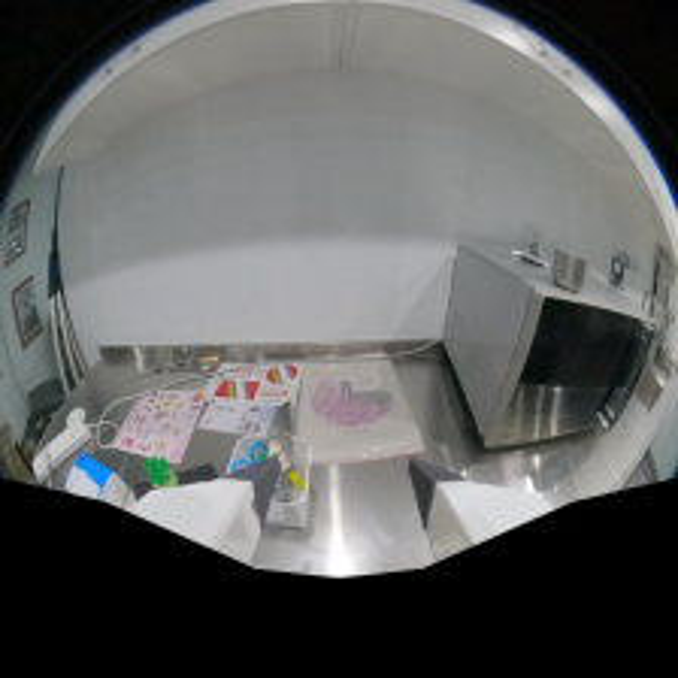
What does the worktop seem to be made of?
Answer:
Shiny metal, probably stainless steel
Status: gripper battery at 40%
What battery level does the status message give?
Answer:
40%
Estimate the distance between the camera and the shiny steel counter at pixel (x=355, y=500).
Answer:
~333 millimetres
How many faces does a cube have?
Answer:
Six faces
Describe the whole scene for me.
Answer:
A shiny metal worktop stands against a plain pale wall, with a large microwave-like appliance on the right. On the left are sticker or picture sheets, a white power strip with a cord, and a small basket of colourful items. A pale bag or sheet with a pink and purple design lies near the middle, and the gripper's jaws show at the bottom.
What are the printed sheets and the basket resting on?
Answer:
They are resting on a shiny metal worktop against a pale wall.
